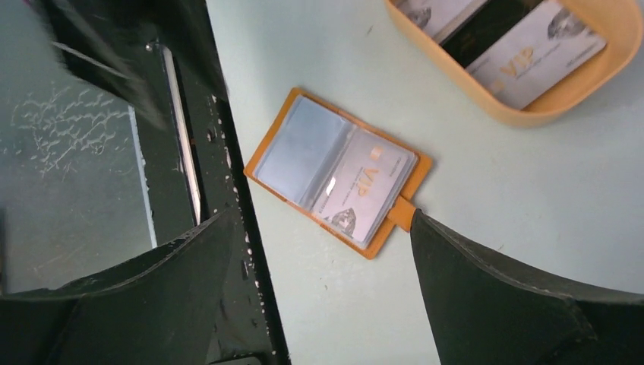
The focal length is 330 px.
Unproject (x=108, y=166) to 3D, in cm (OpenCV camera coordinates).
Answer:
(-27.8, -2.1, 41.6)

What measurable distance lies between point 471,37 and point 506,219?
153 mm

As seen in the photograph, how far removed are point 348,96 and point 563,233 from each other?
211 mm

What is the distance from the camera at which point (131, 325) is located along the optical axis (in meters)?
0.07

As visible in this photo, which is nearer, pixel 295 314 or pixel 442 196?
pixel 442 196

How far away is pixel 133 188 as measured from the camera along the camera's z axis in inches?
15.63

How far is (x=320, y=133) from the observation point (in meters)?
0.31

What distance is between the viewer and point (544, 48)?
0.820 ft

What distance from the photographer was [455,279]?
0.10 metres

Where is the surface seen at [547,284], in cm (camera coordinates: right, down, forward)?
(5.0, 2.3, 7.3)

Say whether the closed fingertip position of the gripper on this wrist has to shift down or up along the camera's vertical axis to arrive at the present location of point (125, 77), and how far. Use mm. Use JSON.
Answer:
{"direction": "up", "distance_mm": 81}

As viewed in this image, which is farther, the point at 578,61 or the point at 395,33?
the point at 395,33

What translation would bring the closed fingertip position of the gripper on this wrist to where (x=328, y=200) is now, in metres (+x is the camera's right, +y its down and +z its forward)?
(0.005, -0.001, 0.153)

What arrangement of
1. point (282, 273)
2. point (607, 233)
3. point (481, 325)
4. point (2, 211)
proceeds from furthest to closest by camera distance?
1. point (2, 211)
2. point (282, 273)
3. point (607, 233)
4. point (481, 325)

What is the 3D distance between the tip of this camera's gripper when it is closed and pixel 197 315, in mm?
65

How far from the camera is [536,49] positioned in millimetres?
252

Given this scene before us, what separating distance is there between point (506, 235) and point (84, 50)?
1.055ft

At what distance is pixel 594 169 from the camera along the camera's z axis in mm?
242

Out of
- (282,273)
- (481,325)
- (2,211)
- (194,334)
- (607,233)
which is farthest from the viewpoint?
(2,211)

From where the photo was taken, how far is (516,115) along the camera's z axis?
22.7cm

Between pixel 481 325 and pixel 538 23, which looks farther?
pixel 538 23

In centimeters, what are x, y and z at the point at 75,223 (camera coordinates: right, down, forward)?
(-33.0, 5.4, 42.8)

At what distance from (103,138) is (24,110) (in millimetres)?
187

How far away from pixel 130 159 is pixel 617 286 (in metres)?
0.49

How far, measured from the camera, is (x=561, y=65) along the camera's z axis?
245mm

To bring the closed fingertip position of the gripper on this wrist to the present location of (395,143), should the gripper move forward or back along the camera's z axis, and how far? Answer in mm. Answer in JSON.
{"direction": "forward", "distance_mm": 140}

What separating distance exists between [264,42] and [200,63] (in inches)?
5.81
